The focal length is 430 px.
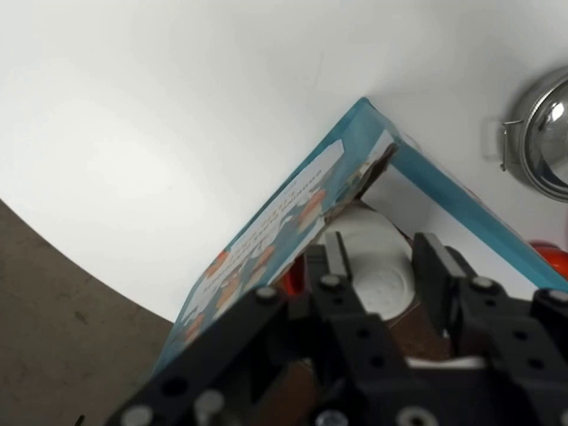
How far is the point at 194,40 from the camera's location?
1.067ft

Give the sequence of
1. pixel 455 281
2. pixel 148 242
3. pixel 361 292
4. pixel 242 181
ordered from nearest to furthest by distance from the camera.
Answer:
pixel 455 281
pixel 361 292
pixel 242 181
pixel 148 242

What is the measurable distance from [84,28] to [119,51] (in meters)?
0.029

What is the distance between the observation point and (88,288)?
1.344 m

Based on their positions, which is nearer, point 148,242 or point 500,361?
point 500,361

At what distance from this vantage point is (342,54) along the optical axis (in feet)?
1.049

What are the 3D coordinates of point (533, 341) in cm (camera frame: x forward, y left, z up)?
(9.5, -5.5, -2.8)

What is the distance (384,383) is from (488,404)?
0.023 metres

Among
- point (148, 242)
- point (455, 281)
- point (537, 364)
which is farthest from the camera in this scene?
point (148, 242)

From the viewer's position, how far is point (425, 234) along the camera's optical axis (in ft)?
0.536

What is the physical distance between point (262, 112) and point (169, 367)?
27.6cm

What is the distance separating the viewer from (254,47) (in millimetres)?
323

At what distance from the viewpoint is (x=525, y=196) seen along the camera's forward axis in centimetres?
35.4

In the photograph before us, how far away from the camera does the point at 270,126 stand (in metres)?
0.349

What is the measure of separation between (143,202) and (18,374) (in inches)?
58.86

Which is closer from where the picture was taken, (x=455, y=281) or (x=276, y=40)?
(x=455, y=281)

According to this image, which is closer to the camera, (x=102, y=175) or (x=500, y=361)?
(x=500, y=361)

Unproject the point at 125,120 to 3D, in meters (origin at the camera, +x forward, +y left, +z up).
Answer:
(0.358, 0.129, 0.075)

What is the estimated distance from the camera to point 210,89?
1.116 feet

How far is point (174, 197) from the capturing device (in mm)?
385

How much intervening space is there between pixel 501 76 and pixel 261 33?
0.180 metres

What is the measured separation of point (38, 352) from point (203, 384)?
1.662 m

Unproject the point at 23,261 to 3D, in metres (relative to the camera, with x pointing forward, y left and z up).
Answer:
(1.325, 0.779, -0.144)
